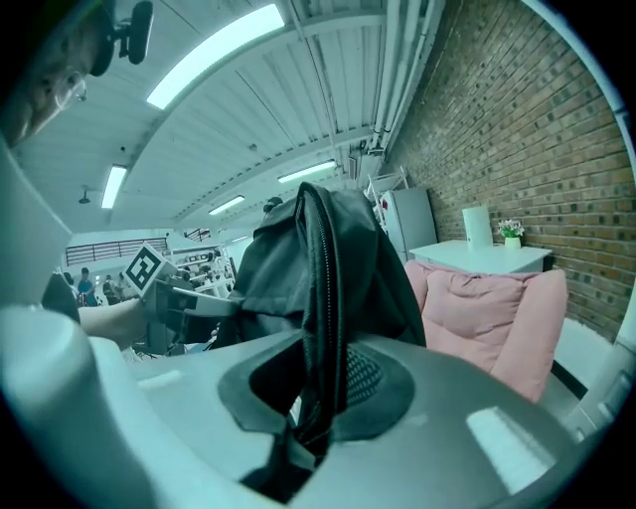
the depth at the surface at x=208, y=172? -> approximately 89.3in
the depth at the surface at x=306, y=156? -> approximately 99.4in
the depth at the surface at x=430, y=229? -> approximately 68.4in
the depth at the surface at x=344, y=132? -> approximately 87.8in
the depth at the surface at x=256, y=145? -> approximately 82.6in
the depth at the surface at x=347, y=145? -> approximately 103.6in
